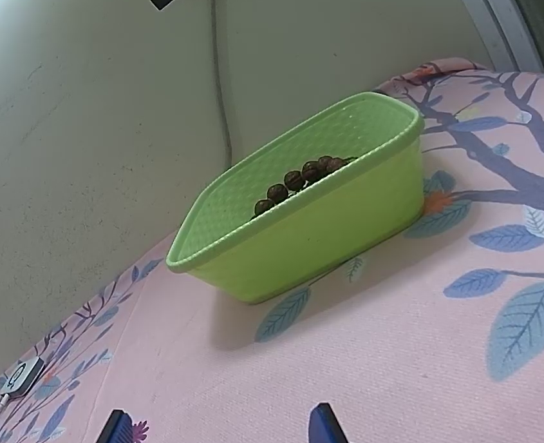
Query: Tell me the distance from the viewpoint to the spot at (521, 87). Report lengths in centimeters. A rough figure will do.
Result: About 29cm
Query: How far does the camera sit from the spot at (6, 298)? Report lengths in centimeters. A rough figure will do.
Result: About 48cm
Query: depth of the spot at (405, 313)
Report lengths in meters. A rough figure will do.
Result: About 0.17m
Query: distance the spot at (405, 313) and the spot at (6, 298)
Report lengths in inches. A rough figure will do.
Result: About 22in
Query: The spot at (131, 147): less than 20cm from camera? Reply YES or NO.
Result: NO
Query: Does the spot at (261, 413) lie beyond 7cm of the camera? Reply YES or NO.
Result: YES
